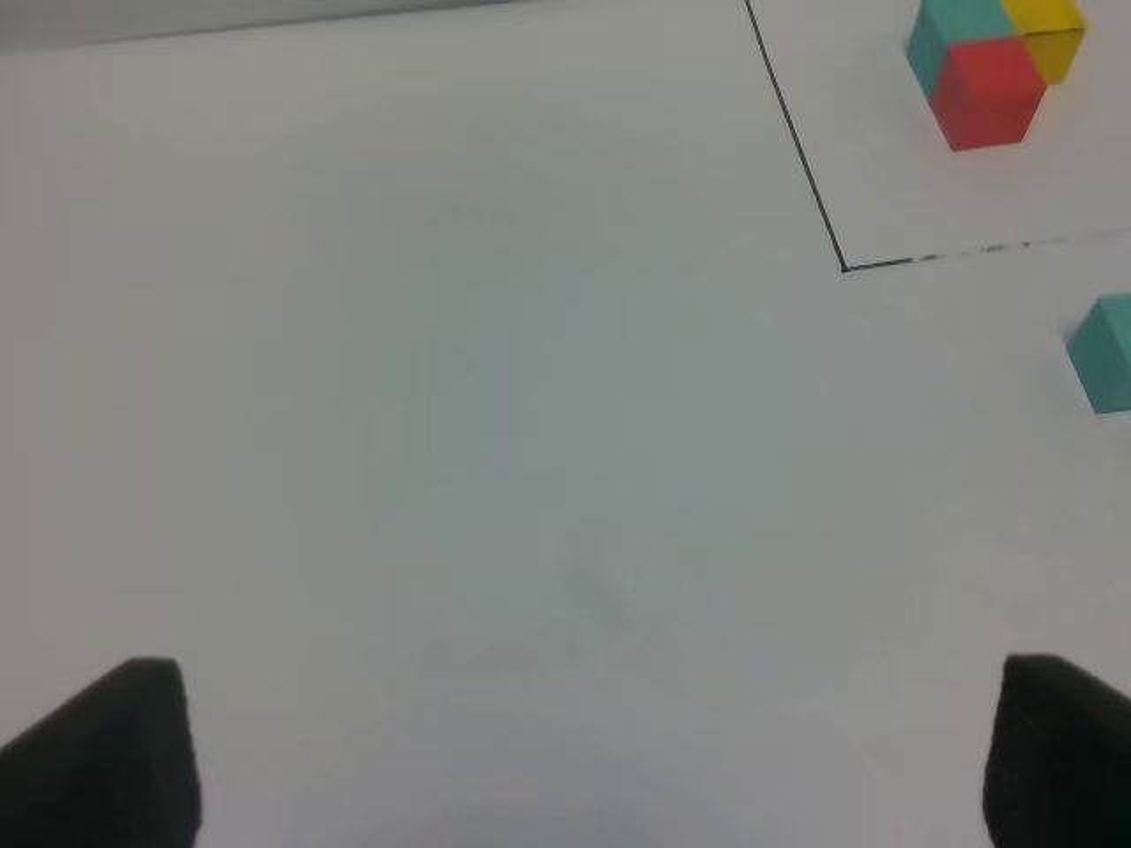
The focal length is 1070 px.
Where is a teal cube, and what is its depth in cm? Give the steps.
Pixel: (1101, 343)
Endpoints: (1099, 299), (1099, 412)
Apparent size = 412 - 299 = 113 px
Physical size ≈ 5.0 cm
Distance = focal length × physical size / apparent size = 1070 × 5.0 / 113 = 47.3 cm
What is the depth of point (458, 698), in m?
0.429
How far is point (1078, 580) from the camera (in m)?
0.441
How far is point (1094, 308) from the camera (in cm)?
47.3
